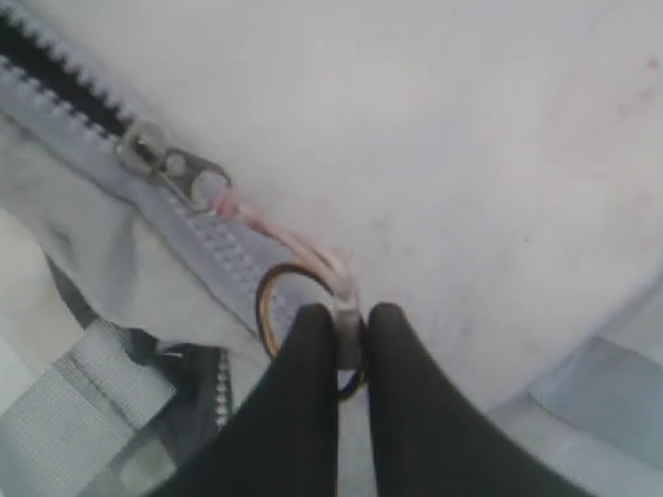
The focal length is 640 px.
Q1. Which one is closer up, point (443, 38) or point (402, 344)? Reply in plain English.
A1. The nearer one is point (402, 344).

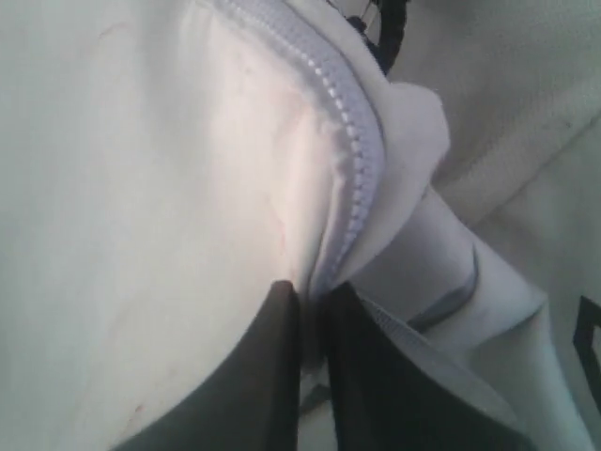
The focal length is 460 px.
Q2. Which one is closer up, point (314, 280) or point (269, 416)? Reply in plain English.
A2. The nearer one is point (269, 416).

